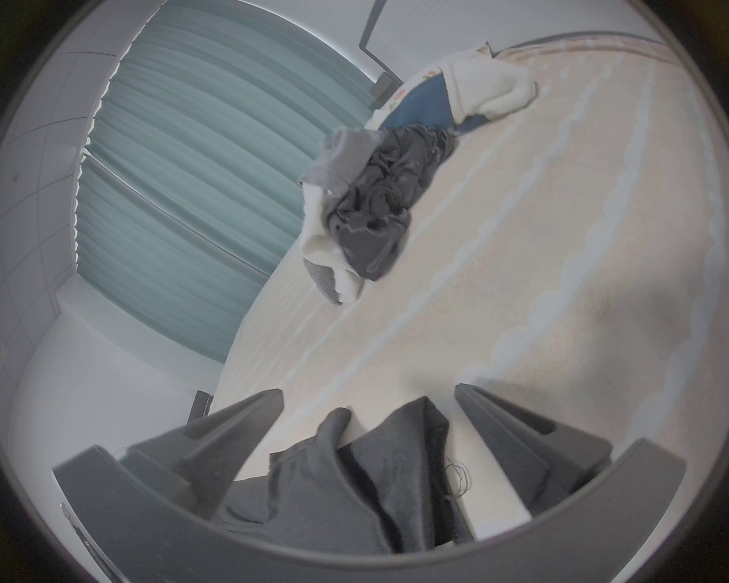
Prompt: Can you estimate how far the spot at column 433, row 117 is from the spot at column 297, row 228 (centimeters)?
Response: 140.5 centimeters.

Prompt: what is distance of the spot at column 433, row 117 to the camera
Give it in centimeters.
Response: 21.6 centimeters.

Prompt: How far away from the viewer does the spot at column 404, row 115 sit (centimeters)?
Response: 23.1 centimeters.

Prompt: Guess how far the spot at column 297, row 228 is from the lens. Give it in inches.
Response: 57.2 inches.

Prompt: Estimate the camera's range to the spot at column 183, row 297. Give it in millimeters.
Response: 1558 millimeters.

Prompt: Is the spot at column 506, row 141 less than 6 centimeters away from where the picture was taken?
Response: No.

